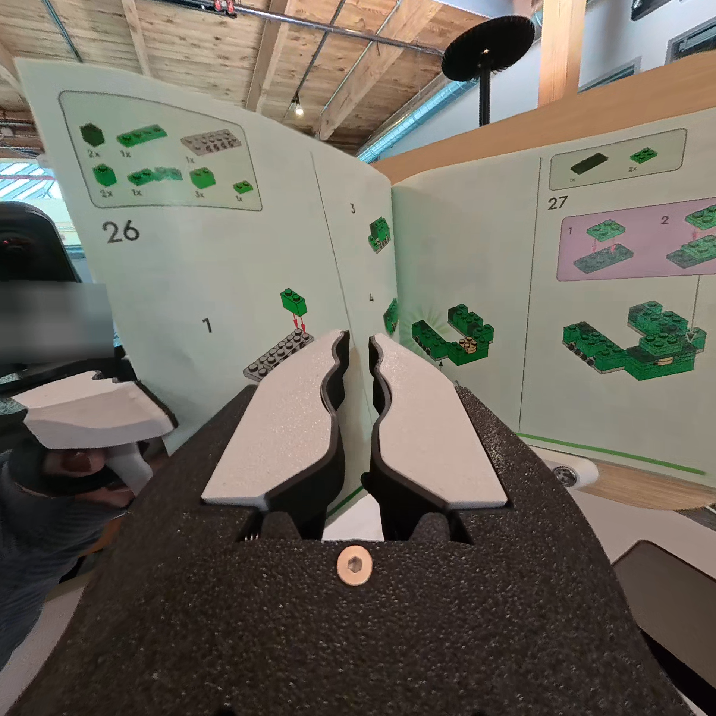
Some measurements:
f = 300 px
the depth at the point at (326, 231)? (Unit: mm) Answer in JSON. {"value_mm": 157}
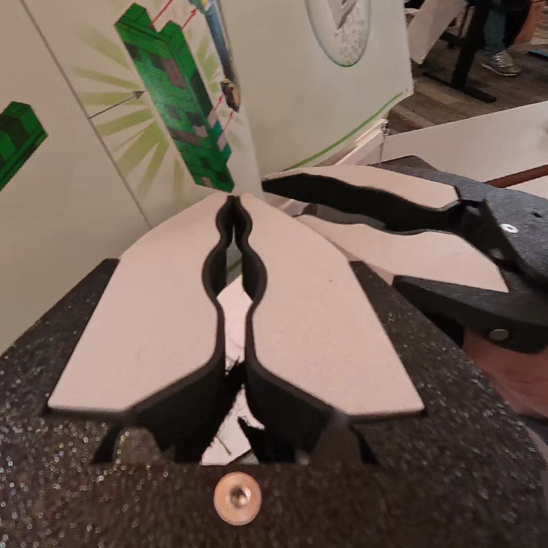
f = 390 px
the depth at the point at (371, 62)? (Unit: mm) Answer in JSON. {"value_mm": 262}
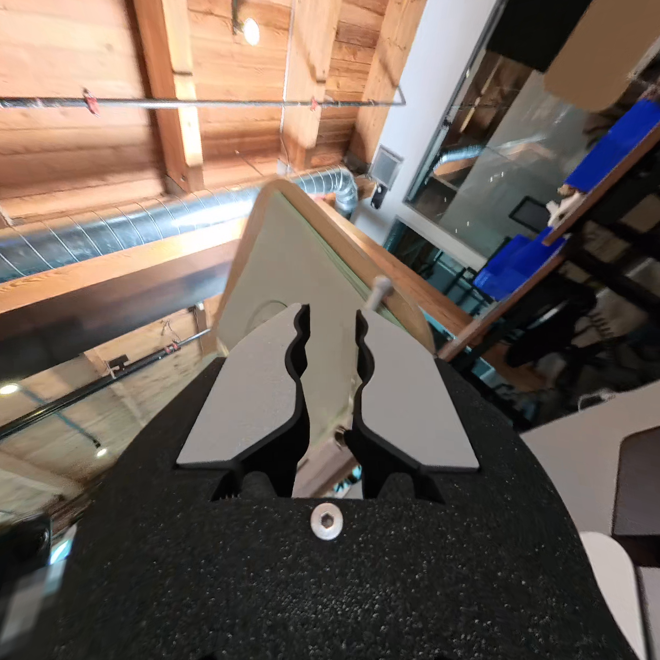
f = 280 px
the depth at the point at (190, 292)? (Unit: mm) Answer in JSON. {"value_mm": 2212}
